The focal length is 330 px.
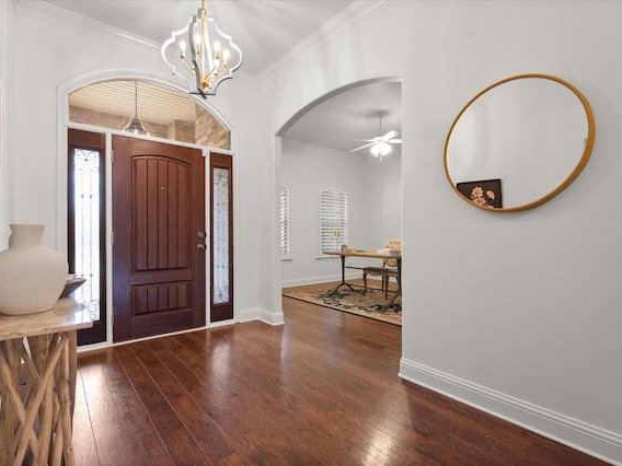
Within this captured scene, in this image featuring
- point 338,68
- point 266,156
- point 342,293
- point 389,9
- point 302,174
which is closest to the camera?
point 389,9

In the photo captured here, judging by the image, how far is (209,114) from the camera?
4.05m

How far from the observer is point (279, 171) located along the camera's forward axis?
13.6 feet

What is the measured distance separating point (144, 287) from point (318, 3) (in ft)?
10.4

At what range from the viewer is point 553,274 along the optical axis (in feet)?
5.79

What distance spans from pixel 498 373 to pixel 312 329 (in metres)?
2.13

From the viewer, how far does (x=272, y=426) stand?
1897 mm

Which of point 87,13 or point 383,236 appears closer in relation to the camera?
point 87,13

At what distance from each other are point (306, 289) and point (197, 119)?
12.1 feet

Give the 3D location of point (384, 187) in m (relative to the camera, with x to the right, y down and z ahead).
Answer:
(1.75, -1.07, 7.72)

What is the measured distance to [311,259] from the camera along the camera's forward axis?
7.28 m

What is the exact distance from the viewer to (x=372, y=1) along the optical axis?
8.93 feet

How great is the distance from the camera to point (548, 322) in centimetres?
178

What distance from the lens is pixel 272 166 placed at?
4.08 m

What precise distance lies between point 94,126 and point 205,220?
54.6 inches

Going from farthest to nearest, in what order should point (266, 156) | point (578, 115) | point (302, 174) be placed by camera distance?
point (302, 174) → point (266, 156) → point (578, 115)

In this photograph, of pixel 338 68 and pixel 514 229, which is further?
pixel 338 68

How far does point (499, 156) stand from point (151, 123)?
4605mm

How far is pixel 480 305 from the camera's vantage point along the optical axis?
6.80 ft

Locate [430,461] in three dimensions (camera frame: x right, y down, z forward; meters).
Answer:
(0.58, 1.10, 1.58)

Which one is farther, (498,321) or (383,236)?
(383,236)

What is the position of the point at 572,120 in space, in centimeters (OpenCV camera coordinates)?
(135, -58, 168)

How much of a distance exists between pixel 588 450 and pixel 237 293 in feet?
11.1
